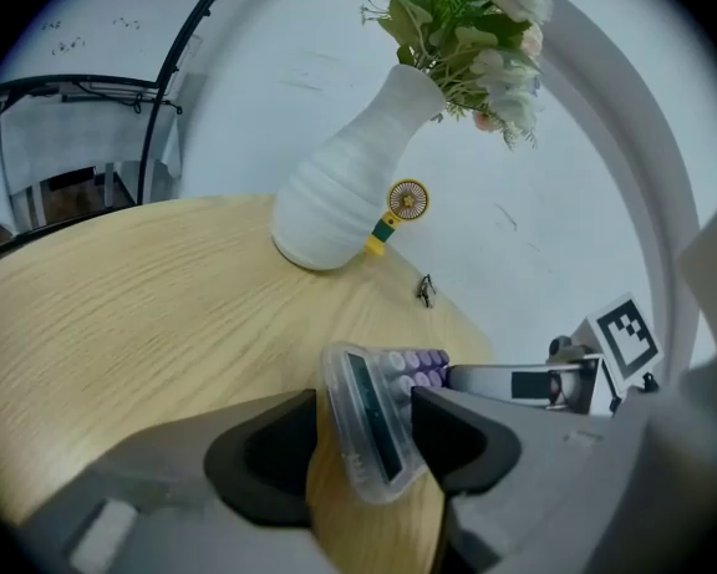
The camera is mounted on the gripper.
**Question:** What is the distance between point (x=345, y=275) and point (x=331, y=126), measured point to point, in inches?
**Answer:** 15.8 in

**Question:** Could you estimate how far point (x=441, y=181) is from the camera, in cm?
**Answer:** I'd estimate 36.5 cm.

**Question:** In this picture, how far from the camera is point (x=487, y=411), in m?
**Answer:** Roughly 0.051 m.

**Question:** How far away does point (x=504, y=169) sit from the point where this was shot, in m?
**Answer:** Its depth is about 0.314 m.

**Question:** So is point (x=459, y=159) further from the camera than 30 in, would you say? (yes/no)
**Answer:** No

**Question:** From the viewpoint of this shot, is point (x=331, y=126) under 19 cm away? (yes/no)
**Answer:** No

